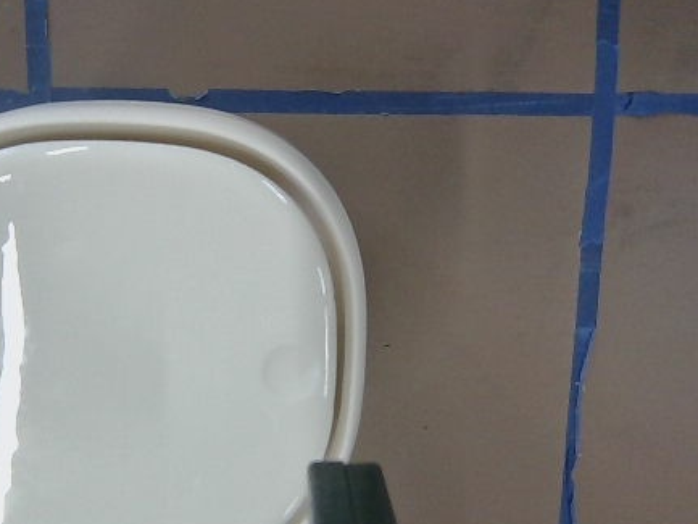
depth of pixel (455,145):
331mm
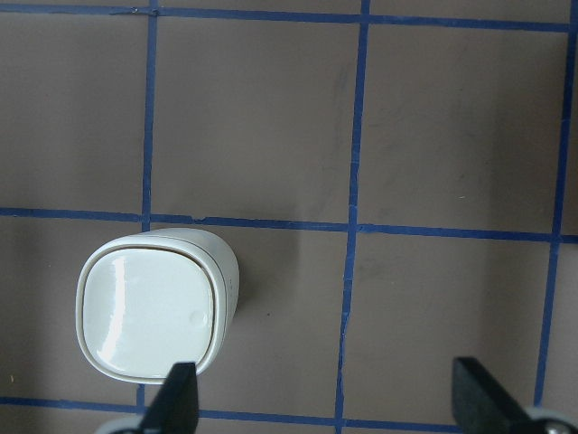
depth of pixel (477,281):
492mm
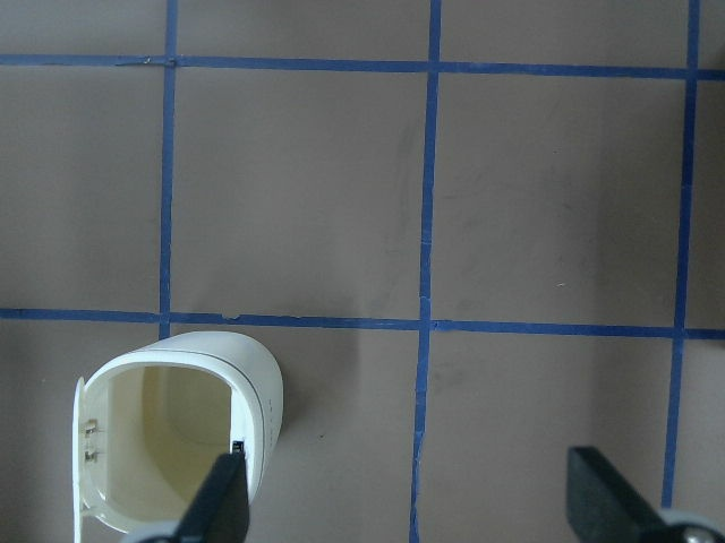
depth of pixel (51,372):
497mm
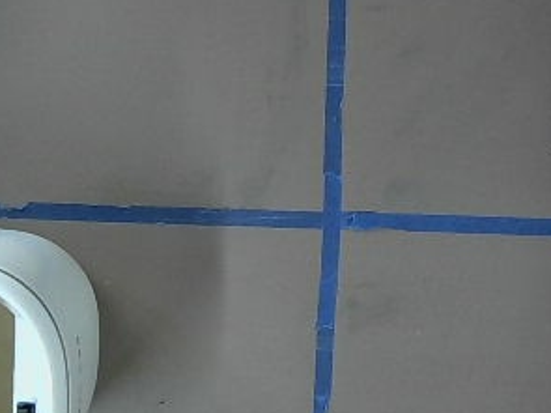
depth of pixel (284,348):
502mm
